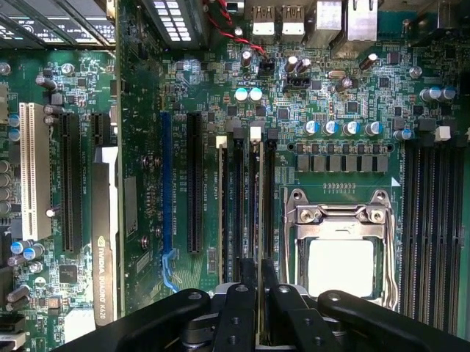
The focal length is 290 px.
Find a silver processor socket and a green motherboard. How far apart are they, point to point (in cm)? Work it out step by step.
Silver processor socket: pixel (341, 264), depth ≈ 18.8 cm
Green motherboard: pixel (338, 94), depth ≈ 19.0 cm
Difference in the image plane ≈ 11.1 cm
Depth difference = 19.0 - 18.8 = 0.2 cm
Straight-line distance = √(difference in the image plane² + depth difference²) = √(11.1² + 0.2²) = 11.1 cm
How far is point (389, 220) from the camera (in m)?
0.189
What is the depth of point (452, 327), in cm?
19.5
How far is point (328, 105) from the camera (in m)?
0.190
